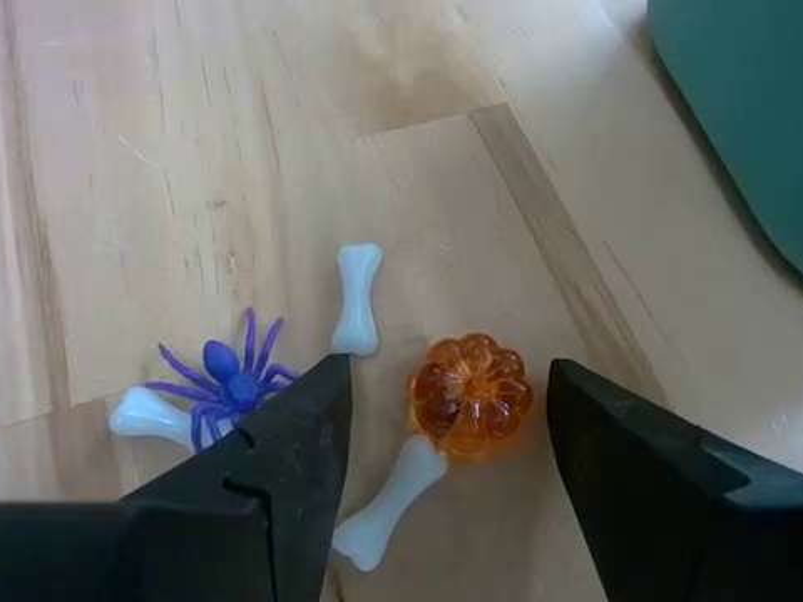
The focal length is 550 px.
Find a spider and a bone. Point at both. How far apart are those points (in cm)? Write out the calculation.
Spider: pixel (230, 398), depth ≈ 10.5 cm
Bone: pixel (358, 540), depth ≈ 9.9 cm
Offset in the image plane ≈ 3.5 cm
Depth offset = 10.5 - 9.9 = 0.6 cm
Distance = √(offset in the image plane² + depth offset²) = √(3.5² + 0.6²) = 3.6 cm
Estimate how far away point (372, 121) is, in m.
0.138
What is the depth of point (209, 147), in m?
0.132
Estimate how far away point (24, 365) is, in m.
0.107
